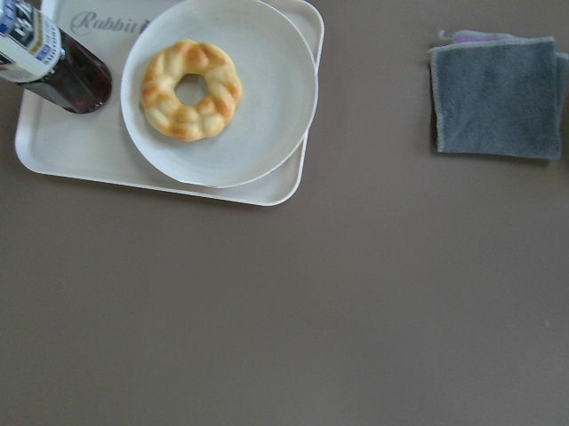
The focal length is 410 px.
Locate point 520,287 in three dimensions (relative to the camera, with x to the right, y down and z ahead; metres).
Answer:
(0.239, 0.077, 0.418)

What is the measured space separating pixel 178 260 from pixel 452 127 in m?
0.317

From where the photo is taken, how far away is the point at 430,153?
0.428m

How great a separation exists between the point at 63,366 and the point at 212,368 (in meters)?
0.161

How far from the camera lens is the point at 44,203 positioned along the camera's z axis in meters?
0.447

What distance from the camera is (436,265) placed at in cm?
42.3

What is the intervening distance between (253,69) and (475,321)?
34.7 centimetres

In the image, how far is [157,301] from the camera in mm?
436

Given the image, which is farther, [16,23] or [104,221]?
[104,221]

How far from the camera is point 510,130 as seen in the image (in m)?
0.417

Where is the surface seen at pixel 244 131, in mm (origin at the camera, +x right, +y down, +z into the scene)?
(-43, -84, 430)

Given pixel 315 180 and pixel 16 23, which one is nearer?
pixel 16 23

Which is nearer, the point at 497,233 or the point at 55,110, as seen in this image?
the point at 497,233

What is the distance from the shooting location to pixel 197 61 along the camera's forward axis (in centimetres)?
41.3

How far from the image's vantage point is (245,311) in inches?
16.95

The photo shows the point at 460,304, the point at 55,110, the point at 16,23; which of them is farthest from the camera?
the point at 55,110

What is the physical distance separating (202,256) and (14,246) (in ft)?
0.679

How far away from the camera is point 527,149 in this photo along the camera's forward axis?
16.44 inches

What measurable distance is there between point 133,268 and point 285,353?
18.4cm

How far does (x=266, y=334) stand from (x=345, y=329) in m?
0.082

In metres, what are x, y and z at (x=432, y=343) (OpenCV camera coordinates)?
(0.150, 0.135, 0.420)

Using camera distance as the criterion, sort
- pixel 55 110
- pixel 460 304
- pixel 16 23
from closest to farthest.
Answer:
pixel 16 23 < pixel 460 304 < pixel 55 110

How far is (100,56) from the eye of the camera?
17.78 inches
